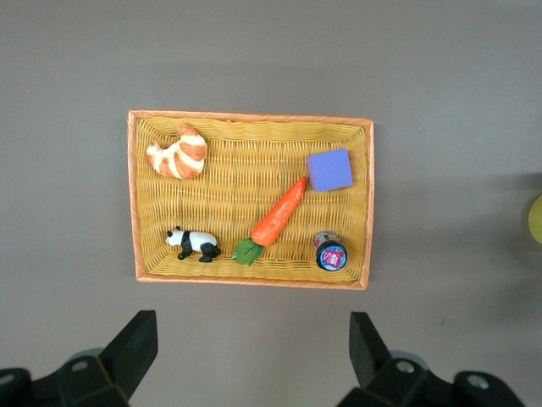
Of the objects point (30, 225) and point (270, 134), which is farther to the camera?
point (30, 225)

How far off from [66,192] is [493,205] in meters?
0.786

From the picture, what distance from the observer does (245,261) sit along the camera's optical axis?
1.863ft

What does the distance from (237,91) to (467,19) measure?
41.6cm

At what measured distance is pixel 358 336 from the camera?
133 millimetres

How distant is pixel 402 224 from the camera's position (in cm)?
60.6

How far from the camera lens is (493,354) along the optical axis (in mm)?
638

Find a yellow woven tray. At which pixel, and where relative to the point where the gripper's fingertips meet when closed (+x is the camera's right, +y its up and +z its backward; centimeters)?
(238, 190), offset (-5.3, 9.2, -43.0)

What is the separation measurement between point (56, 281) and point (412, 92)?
74.3 centimetres

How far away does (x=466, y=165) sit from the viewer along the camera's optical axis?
0.592 metres

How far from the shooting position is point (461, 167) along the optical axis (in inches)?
23.34

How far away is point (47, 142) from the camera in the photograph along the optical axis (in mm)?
585

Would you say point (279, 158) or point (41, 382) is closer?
point (41, 382)

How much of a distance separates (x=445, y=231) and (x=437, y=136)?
17.5cm

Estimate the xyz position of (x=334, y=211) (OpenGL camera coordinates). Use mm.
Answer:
(111, -8, -594)

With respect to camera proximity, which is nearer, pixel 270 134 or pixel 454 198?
pixel 270 134

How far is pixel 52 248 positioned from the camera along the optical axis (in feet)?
1.996

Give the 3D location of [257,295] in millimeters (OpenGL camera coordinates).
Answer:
(-32, -167, -621)
